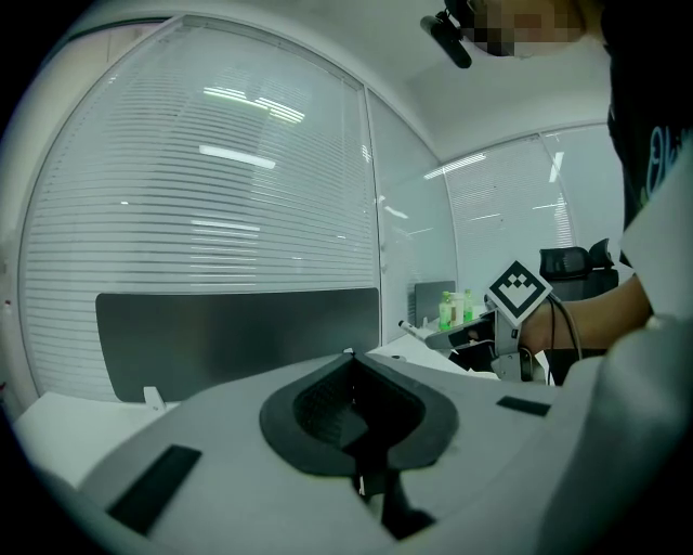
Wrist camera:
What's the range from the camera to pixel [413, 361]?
19.4 in

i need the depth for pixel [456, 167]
57.0 in

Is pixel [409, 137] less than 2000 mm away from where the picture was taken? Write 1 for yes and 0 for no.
1

